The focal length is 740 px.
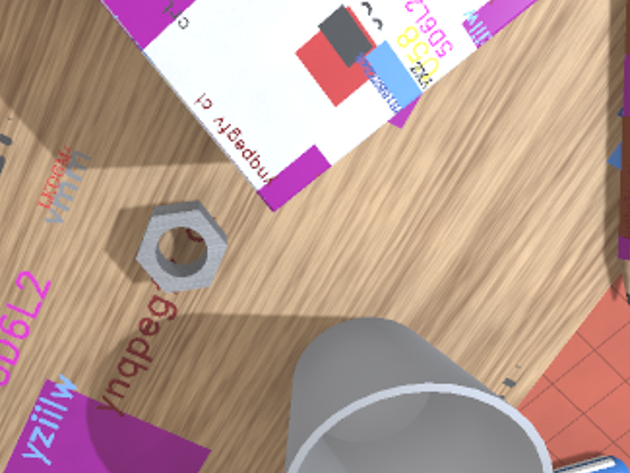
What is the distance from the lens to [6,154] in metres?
0.290

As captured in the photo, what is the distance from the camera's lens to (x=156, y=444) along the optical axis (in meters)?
0.335

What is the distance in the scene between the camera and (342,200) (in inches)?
12.43

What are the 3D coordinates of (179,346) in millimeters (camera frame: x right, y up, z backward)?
(-60, -48, -323)

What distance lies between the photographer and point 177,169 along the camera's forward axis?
0.991 ft

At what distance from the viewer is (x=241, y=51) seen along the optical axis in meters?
0.211

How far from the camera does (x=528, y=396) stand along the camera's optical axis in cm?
35.3

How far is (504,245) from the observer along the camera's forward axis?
0.331 meters

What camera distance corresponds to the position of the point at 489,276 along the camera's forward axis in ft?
1.095

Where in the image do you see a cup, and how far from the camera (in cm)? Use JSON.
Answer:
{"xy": [406, 470], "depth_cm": 32.4}

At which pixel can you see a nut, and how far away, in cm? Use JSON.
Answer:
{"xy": [183, 272], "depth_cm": 30.3}
